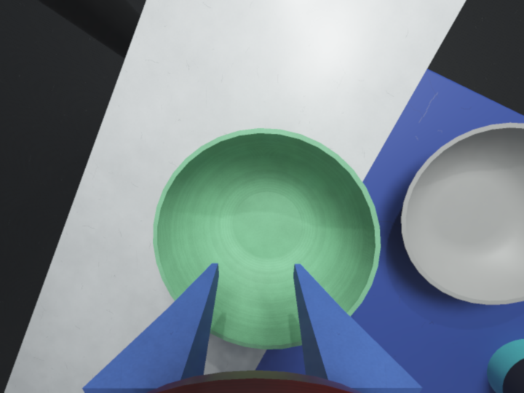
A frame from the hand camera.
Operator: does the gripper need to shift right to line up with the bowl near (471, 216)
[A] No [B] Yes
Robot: [B] Yes
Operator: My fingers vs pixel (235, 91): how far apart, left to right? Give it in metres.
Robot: left 0.018 metres
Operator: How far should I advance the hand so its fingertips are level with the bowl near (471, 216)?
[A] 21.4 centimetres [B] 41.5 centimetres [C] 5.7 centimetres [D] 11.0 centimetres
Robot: [C] 5.7 centimetres
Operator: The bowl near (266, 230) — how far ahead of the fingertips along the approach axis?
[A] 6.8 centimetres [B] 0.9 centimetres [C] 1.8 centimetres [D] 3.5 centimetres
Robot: [A] 6.8 centimetres
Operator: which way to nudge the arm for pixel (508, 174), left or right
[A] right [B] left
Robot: [A] right
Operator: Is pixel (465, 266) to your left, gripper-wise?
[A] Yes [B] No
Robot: [B] No
